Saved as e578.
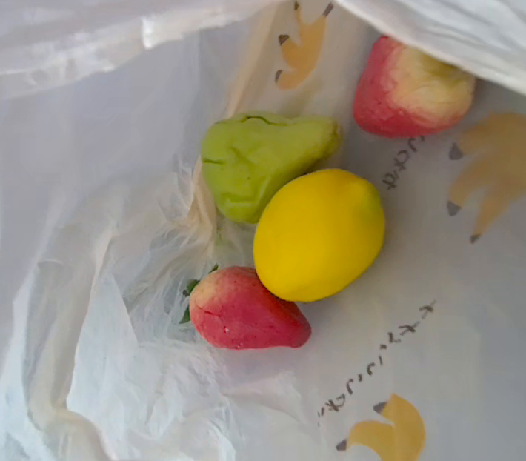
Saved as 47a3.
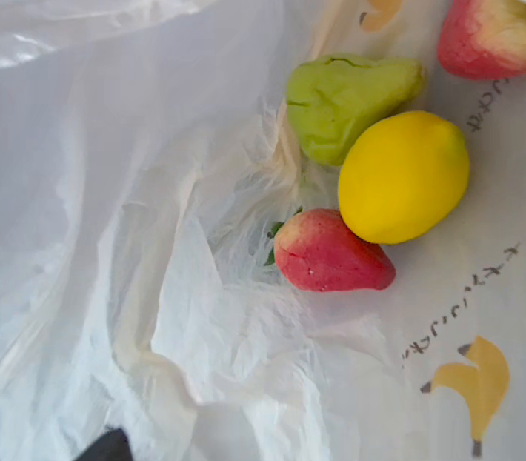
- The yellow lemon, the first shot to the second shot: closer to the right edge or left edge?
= right edge
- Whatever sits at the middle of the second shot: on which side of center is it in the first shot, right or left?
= left
